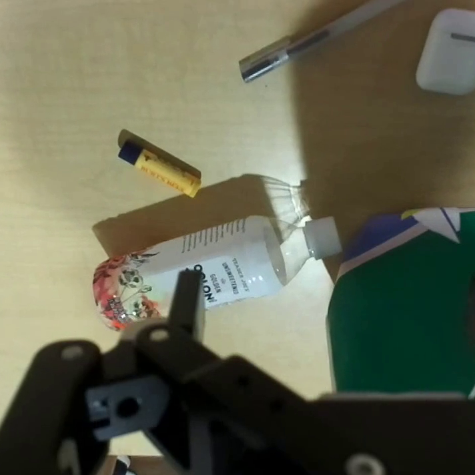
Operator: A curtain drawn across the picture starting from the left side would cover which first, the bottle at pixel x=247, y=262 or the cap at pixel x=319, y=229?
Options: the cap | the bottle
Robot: the bottle
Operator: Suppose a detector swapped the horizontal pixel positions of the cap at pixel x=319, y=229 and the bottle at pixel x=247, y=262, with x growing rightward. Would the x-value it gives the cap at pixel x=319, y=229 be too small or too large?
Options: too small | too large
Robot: too small
